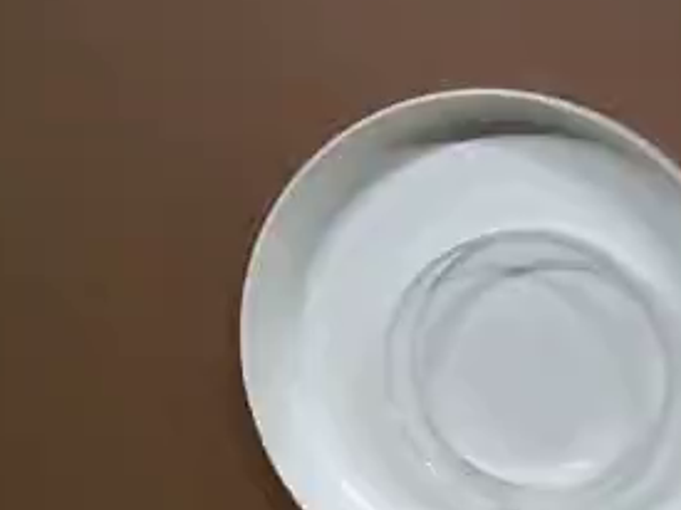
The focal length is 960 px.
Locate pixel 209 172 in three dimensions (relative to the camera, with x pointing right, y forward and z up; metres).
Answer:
(-0.047, 0.374, 0.031)

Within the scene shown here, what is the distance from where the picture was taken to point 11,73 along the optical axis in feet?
1.326

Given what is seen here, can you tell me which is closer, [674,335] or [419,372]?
[674,335]

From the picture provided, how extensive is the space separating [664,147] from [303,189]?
0.410 feet

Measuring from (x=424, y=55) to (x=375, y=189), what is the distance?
0.050m

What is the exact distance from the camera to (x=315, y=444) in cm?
36.6

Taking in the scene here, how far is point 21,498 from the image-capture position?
441 mm

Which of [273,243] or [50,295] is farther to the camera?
[50,295]

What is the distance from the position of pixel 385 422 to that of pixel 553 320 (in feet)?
0.251

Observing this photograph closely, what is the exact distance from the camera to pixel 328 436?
366 millimetres

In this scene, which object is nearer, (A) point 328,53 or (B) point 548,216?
(B) point 548,216

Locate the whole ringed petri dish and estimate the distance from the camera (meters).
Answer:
(506, 352), 0.333 meters

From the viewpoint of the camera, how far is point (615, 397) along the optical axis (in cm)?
31.9

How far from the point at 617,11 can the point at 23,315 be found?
0.885 ft

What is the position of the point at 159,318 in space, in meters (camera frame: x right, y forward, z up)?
(-0.068, 0.395, -0.025)

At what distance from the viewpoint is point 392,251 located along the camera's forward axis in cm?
34.6

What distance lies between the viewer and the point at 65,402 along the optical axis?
0.422 metres

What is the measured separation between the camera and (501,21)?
1.038 feet
